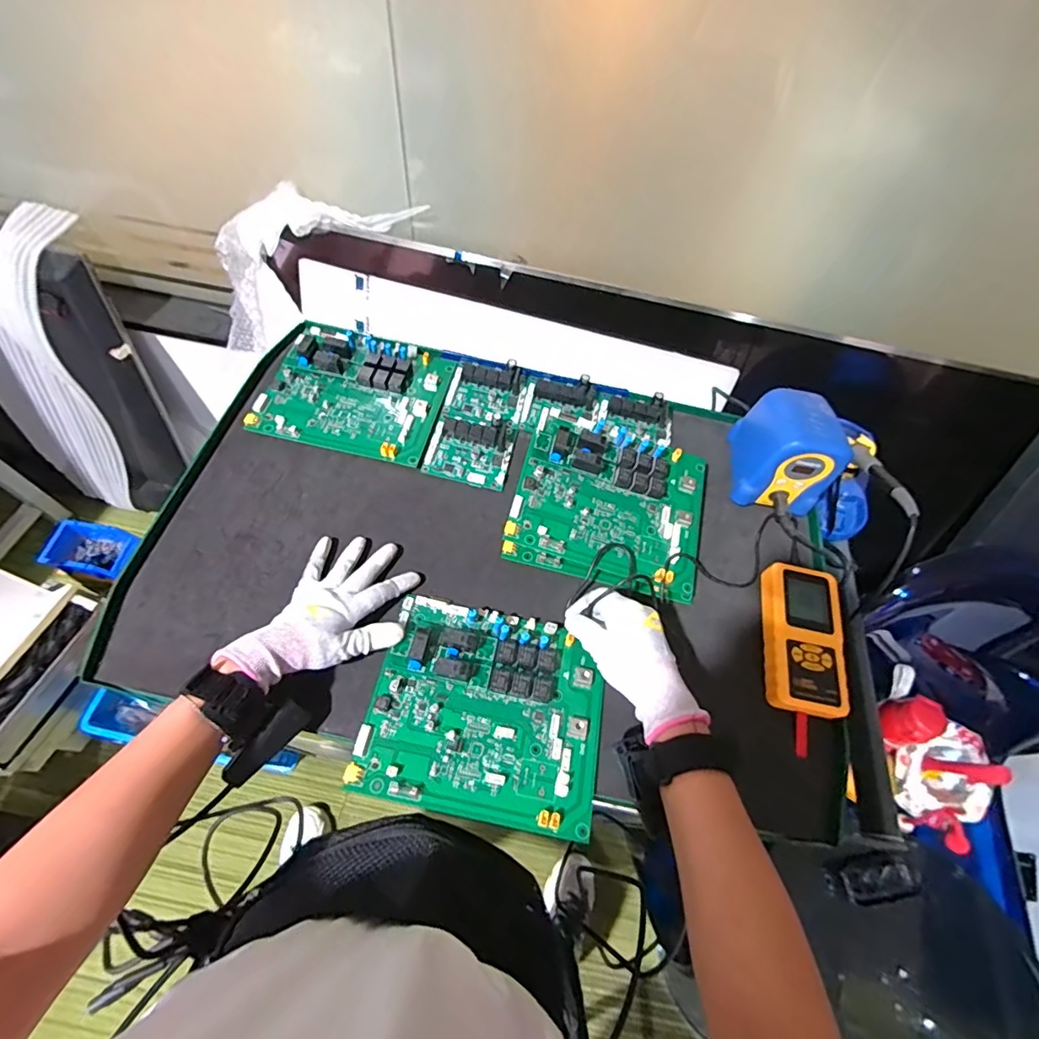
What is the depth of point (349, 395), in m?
0.59
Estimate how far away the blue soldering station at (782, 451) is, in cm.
57.4
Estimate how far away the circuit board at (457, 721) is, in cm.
44.1
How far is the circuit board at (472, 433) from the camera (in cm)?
60.9
